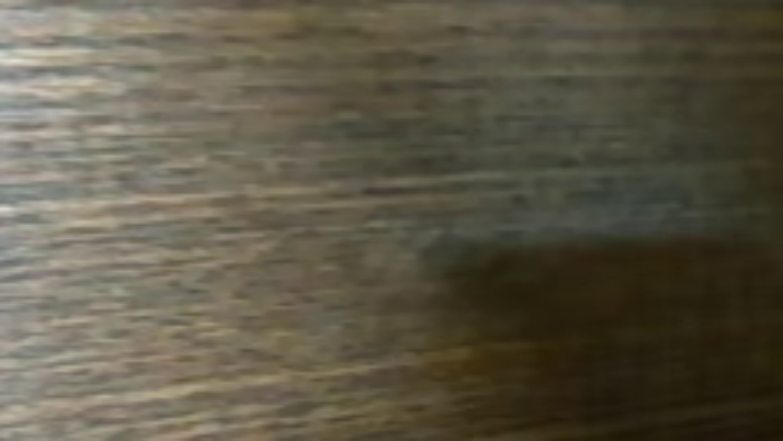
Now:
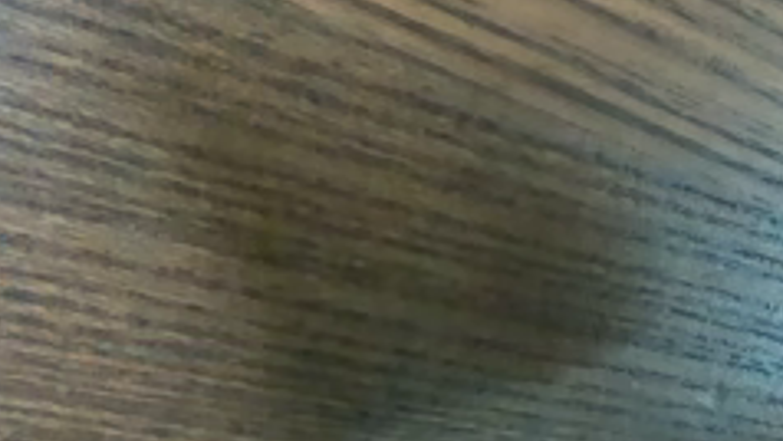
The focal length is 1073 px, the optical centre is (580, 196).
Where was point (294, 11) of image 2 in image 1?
out of view
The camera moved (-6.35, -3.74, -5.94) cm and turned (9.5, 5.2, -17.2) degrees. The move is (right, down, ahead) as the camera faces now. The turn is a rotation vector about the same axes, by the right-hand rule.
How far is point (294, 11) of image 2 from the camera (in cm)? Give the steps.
Match in image 1: out of view, so can't triangulate
Depth ≈ 9.4 cm
